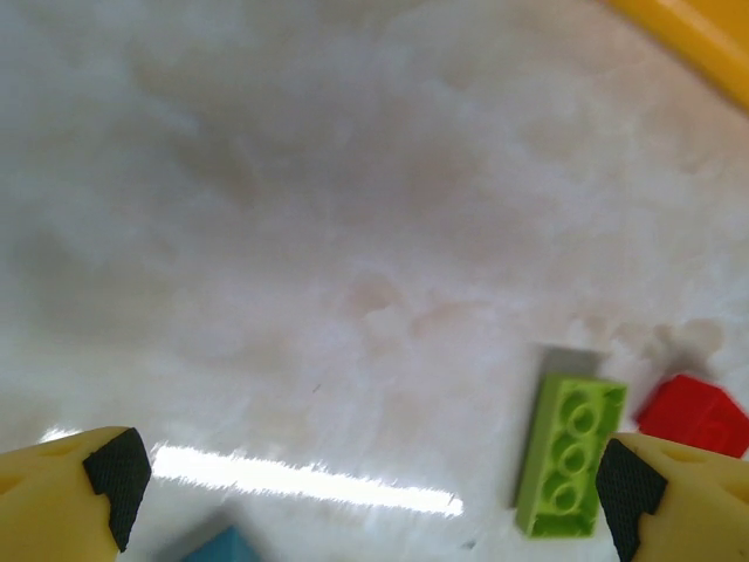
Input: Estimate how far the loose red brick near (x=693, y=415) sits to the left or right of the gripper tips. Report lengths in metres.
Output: right 0.127m
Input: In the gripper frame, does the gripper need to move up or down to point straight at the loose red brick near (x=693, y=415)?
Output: down
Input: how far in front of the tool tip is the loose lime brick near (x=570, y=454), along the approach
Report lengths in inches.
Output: 2.5in
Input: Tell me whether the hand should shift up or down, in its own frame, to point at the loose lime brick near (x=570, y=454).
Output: down
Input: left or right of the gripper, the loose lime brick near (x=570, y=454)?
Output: right
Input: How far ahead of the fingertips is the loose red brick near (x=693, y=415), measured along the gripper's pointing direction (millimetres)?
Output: 71mm
